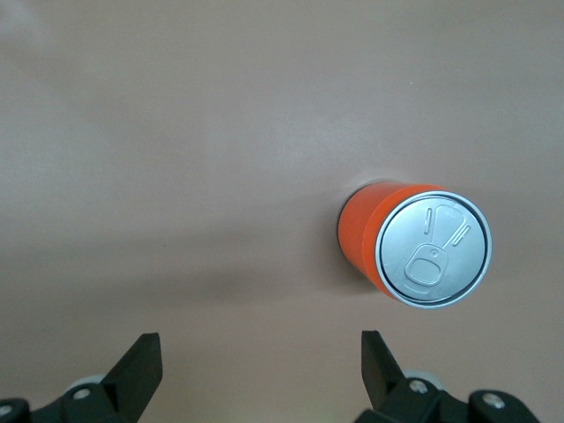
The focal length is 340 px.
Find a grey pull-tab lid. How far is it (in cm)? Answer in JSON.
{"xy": [434, 242], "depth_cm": 46.0}
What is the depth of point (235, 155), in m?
0.63
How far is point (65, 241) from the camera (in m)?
0.63
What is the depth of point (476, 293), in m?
0.68
